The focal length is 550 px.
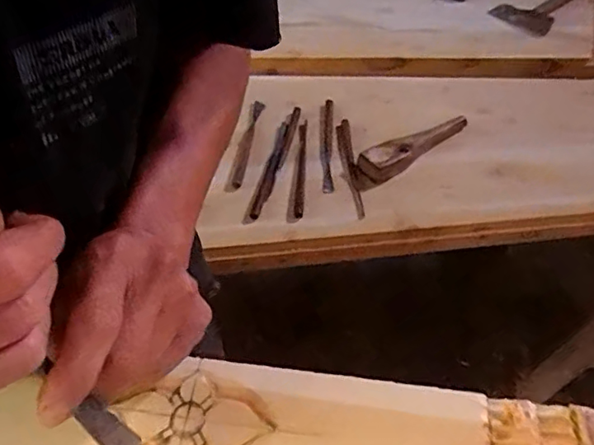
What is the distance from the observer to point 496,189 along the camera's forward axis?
1166mm

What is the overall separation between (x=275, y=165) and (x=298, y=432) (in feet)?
2.771

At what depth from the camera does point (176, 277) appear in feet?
0.981

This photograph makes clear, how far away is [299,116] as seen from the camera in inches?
47.15

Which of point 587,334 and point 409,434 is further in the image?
point 587,334

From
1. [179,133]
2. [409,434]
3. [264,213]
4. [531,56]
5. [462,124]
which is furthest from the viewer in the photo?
[531,56]

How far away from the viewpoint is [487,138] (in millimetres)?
1279

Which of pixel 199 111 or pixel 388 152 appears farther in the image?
pixel 388 152

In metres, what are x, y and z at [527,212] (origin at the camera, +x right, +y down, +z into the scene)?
(0.461, -0.021, 1.109)

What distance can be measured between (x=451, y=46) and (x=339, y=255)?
848 mm

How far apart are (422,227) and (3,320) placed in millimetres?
907

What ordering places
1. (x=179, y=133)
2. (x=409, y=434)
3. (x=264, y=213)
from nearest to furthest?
1. (x=409, y=434)
2. (x=179, y=133)
3. (x=264, y=213)

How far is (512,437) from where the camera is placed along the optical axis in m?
0.291

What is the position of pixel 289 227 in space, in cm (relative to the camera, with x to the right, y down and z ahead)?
(-1.4, 1.0, 101.0)

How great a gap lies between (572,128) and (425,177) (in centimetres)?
48.9

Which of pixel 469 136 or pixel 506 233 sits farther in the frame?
pixel 469 136

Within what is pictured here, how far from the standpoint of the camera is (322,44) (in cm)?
167.5

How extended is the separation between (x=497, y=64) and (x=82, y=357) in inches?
58.08

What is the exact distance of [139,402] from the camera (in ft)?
1.035

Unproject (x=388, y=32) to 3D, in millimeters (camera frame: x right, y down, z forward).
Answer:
(267, -558, 1625)

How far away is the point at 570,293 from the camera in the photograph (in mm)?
1726

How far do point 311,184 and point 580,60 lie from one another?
2.897 feet

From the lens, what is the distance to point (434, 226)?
3.481 feet
